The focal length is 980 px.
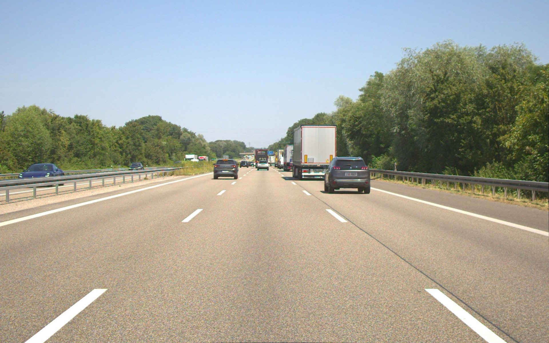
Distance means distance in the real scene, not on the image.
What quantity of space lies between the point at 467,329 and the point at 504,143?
162 feet

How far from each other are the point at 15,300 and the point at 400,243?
8.73 meters

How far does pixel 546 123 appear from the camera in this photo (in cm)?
4801

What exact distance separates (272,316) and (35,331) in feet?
7.61

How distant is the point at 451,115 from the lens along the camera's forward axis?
2617 inches

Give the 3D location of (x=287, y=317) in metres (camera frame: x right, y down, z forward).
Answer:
(0.14, 1.42, 9.39)

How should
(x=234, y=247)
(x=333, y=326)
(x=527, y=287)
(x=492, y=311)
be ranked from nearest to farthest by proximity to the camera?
(x=333, y=326)
(x=492, y=311)
(x=527, y=287)
(x=234, y=247)

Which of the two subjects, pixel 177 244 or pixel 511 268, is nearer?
pixel 511 268

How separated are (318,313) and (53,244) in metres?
8.32

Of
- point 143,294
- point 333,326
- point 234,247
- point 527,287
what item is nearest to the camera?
point 333,326

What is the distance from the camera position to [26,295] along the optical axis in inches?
421

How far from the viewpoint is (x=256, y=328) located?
8.71m

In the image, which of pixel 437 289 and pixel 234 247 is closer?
pixel 437 289

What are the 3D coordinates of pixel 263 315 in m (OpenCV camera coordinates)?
(-0.09, 1.40, 9.41)

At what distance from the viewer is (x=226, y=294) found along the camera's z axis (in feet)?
36.1

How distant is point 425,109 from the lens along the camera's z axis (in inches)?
2825

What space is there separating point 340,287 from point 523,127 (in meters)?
39.0

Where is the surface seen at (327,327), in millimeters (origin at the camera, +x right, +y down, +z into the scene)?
(492, 1433, 8824)

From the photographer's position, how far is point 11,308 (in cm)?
975

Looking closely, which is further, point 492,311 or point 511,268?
point 511,268

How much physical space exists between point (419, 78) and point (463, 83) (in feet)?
19.2

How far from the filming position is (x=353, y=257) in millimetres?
15057

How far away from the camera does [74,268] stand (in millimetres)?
13279
